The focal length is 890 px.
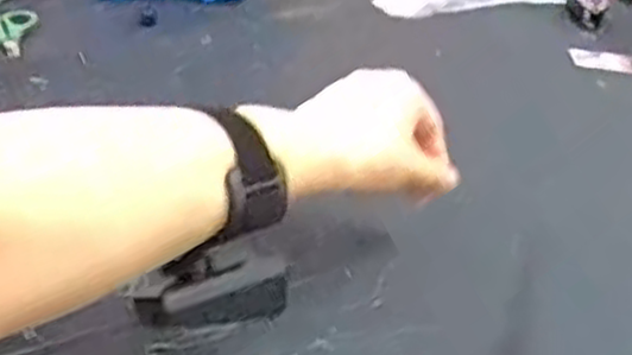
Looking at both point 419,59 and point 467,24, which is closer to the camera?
point 419,59

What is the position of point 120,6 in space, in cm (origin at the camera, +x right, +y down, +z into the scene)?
(-18.7, -16.4, 84.4)

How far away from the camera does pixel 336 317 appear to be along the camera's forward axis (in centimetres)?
48.0

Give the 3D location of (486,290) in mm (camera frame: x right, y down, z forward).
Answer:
(99, 66, 535)

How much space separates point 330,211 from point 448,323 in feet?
0.363

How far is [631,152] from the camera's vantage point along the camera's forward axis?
0.705m

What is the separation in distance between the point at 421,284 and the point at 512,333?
60 millimetres

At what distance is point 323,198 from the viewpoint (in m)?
0.568

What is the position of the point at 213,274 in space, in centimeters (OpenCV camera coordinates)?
(-4.8, 4.5, 40.9)

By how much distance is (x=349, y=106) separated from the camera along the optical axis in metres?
0.487

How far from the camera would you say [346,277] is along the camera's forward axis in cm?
52.2

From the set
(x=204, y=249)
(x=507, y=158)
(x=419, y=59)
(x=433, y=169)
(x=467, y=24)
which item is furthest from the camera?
(x=467, y=24)

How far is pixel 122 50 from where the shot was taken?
0.762m

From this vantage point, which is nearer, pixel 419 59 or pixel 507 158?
pixel 507 158

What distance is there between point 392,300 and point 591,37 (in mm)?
530

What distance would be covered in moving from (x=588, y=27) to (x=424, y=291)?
520 millimetres

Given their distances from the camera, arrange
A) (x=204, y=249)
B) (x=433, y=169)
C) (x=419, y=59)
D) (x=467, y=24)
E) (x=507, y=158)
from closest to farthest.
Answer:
(x=204, y=249) → (x=433, y=169) → (x=507, y=158) → (x=419, y=59) → (x=467, y=24)

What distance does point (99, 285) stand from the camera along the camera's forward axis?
13.59 inches

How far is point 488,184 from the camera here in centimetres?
65.4

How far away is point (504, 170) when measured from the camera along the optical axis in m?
0.670

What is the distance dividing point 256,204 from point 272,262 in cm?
4.3

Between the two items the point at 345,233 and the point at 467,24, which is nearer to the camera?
the point at 345,233
